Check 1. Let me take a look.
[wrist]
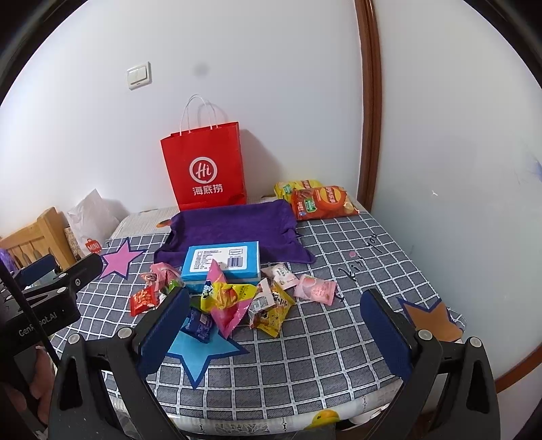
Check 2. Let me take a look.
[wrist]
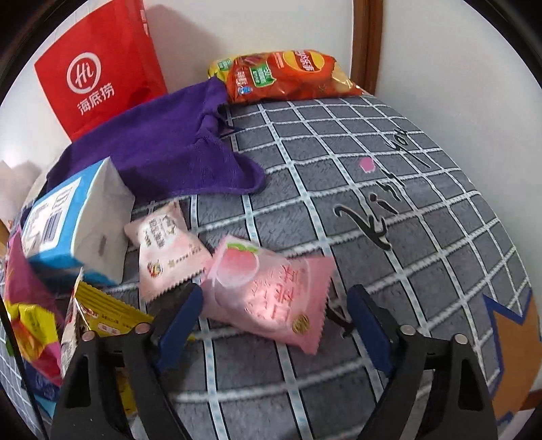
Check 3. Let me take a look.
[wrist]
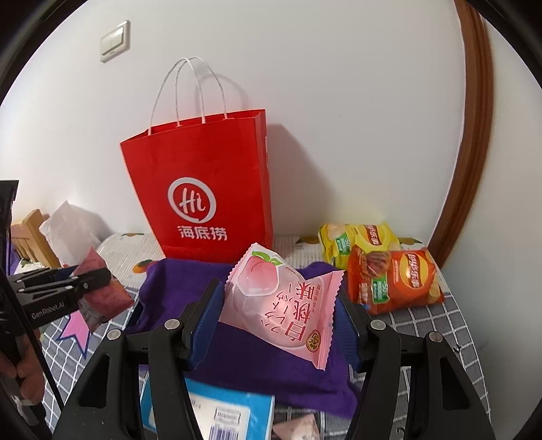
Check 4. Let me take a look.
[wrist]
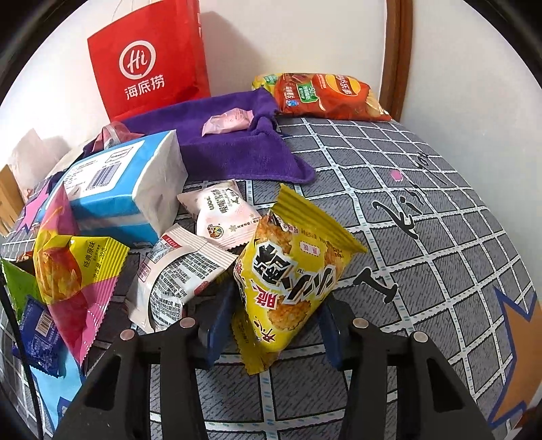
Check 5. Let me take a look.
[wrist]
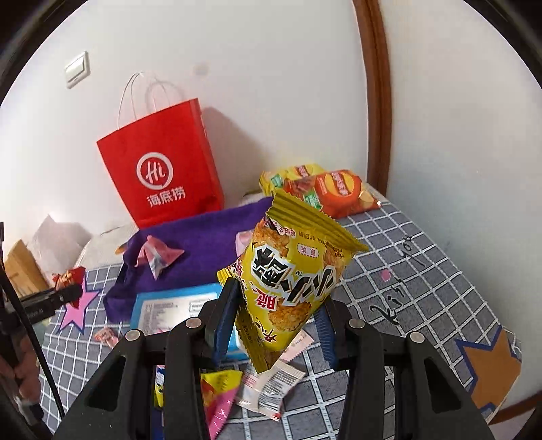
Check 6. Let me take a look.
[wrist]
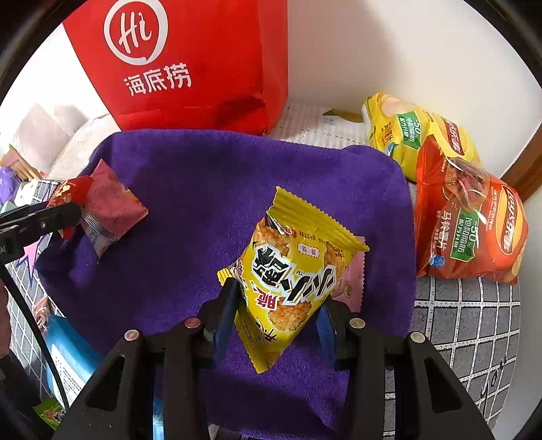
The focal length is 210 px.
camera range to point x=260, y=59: 4.7 inches.
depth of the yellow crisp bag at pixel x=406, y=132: 5.9 inches.
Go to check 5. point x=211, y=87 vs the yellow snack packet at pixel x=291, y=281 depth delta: 12.4 inches.
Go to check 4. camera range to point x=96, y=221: 4.4 inches.
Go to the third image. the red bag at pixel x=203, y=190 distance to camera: 11.4 inches.
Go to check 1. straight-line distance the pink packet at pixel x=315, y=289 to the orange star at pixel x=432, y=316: 10.0 inches.
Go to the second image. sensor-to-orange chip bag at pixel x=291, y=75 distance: 9.1 inches.
